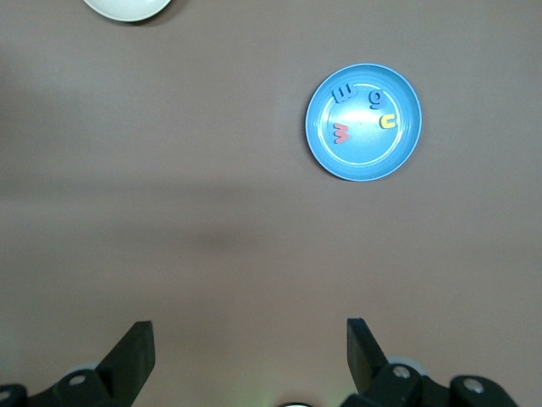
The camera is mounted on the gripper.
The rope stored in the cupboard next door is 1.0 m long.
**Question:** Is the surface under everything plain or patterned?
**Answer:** Plain

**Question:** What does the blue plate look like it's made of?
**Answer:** Shiny plastic

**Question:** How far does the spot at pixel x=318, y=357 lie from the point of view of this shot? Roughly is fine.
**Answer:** ~665 millimetres

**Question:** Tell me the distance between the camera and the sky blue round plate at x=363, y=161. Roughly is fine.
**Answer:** ~586 millimetres

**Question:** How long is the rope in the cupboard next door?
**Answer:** 1.0 m

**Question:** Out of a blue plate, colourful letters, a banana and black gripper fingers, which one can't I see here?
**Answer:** Banana

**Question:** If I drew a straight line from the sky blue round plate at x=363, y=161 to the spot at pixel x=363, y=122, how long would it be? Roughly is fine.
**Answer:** ~68 millimetres

